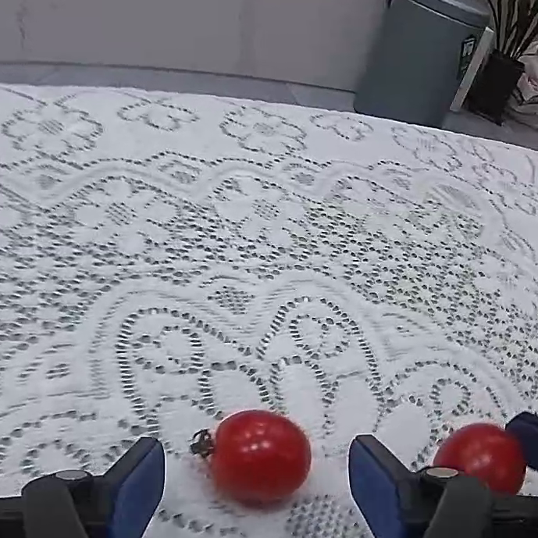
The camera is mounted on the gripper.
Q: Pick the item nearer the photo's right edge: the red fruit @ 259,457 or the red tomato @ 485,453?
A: the red tomato
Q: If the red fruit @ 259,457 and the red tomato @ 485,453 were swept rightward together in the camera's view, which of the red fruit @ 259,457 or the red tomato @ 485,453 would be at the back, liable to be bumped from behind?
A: the red fruit
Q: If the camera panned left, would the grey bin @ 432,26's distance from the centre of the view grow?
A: yes
